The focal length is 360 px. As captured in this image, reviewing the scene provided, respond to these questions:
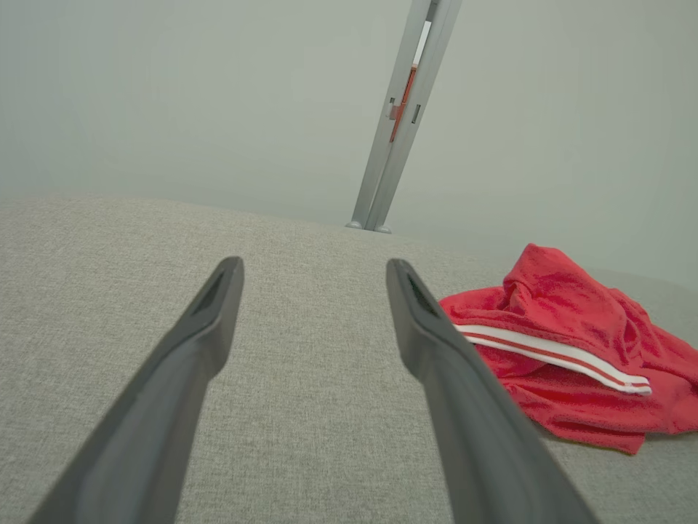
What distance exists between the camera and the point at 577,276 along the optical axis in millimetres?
282

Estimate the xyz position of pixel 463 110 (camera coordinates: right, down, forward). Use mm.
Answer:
(216, -290, 696)

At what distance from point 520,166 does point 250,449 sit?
771 mm

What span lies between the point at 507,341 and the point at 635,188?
79.1 centimetres

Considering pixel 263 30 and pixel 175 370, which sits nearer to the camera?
pixel 175 370

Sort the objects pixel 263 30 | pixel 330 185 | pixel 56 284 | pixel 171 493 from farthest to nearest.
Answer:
pixel 330 185 → pixel 263 30 → pixel 56 284 → pixel 171 493

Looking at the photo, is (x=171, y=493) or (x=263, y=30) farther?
(x=263, y=30)

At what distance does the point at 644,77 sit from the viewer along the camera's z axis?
0.706 m

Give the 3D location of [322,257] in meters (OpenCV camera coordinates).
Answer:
(-0.029, -0.006, 0.377)

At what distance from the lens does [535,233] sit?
87.1 centimetres

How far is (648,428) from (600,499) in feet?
0.227

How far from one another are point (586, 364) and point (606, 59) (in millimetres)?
683

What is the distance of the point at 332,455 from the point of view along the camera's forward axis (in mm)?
206

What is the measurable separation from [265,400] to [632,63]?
0.873 metres

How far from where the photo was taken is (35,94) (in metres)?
0.562

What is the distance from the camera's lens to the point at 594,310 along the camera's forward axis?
279mm

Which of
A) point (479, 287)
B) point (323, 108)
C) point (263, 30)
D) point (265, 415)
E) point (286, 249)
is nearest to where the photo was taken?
point (265, 415)

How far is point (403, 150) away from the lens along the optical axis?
0.723 meters

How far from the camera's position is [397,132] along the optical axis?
2.302 feet

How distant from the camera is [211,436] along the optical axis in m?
0.193

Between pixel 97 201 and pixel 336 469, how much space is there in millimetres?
384

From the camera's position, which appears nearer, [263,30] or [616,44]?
[263,30]

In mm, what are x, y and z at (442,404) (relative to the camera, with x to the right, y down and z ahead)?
(19, 29, 76)
